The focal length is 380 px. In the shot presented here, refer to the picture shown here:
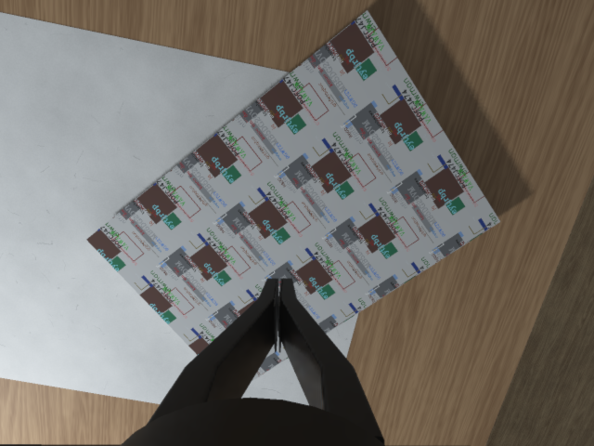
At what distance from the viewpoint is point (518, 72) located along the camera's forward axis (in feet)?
0.764

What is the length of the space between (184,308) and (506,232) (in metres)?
0.230

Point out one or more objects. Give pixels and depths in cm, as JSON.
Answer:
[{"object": "book", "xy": [303, 199], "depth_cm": 24.4}]

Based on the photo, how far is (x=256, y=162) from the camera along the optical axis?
0.780 ft

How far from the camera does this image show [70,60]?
0.768ft

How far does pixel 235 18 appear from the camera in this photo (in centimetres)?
22.6

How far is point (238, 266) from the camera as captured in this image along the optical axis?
0.258m

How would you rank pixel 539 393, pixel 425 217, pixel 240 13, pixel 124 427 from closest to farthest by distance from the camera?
pixel 240 13, pixel 425 217, pixel 124 427, pixel 539 393

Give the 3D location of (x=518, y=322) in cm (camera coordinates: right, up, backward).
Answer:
(16.4, -7.4, -28.3)

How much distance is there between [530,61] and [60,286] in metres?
0.349

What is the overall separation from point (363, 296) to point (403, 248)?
4.3 cm

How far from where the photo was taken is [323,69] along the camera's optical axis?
0.221 metres

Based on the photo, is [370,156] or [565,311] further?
[565,311]

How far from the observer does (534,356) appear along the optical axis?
1355mm

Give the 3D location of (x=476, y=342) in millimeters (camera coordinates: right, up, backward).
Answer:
(136, -90, -288)

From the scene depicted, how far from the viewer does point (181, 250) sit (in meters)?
0.255

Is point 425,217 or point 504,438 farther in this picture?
point 504,438

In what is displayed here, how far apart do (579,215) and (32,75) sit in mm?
1433
